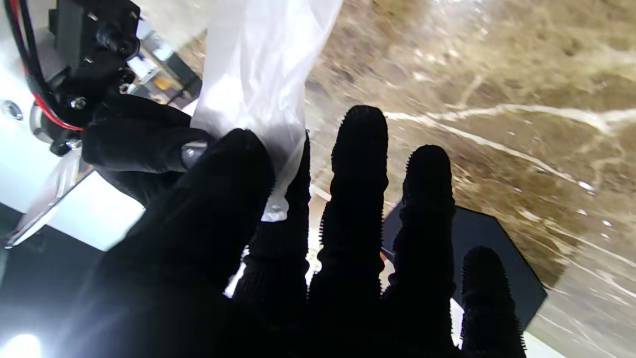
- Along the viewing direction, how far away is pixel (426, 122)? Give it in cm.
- around 21.6 cm
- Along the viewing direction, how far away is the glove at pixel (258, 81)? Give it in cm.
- around 10.6 cm
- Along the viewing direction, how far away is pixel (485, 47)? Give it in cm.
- around 13.7 cm
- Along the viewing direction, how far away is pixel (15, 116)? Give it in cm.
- around 19.6 cm
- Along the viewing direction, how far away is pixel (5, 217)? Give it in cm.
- around 238.9 cm
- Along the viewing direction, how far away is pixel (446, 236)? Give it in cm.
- around 12.4 cm
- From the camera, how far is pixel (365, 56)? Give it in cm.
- around 20.7 cm
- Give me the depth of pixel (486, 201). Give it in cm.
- around 24.2 cm
